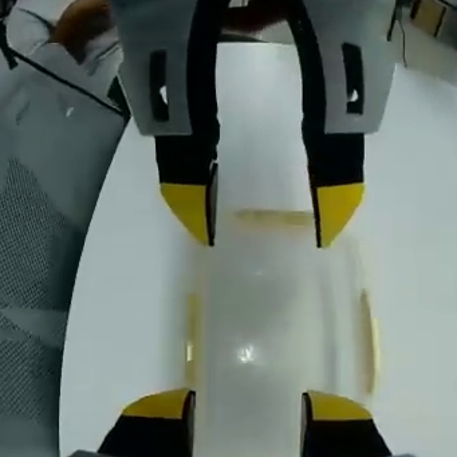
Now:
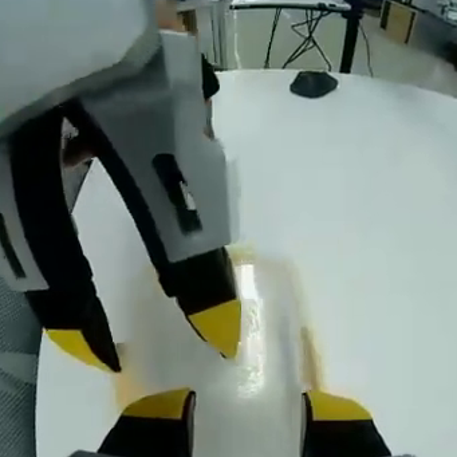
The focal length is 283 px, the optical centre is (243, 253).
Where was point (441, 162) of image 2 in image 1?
out of view
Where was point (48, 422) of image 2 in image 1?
[78, 384]
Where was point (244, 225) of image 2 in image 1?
[294, 195]
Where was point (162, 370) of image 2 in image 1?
[209, 331]
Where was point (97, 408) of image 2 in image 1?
[135, 369]
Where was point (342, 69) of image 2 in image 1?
hidden
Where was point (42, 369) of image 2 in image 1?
[70, 329]
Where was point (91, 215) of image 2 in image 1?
[134, 171]
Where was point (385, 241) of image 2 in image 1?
[420, 227]
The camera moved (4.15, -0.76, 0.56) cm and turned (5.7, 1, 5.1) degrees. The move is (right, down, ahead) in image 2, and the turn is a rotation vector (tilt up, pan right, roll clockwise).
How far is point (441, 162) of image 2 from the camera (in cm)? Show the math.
In image 1: out of view, so can't triangulate
Estimated depth ≈ 34.1 cm
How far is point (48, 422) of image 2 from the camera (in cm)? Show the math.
In image 1: (78, 384)
Lens distortion: too large to triangulate
Estimated depth ≈ 18.1 cm
